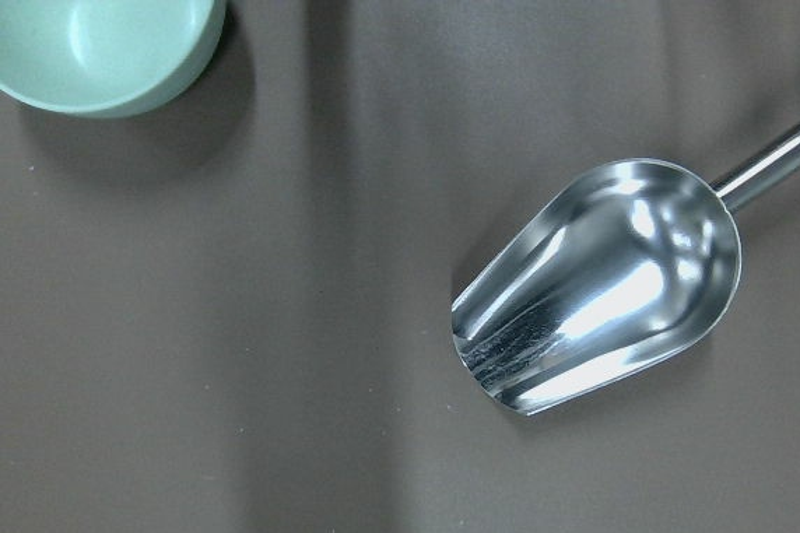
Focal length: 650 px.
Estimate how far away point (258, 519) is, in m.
0.351
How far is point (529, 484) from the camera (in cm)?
34.4
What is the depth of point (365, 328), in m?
0.349
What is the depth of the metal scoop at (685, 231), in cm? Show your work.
Physical span: about 8.0 cm
Edge pixels: (650, 159), (725, 311)
Apparent span = sqrt((725 - 650)^2 + (311 - 159)^2) = 169 px
Distance from the camera = focal length * physical span / apparent span = 650 * 8.0 / 169 = 30.8 cm
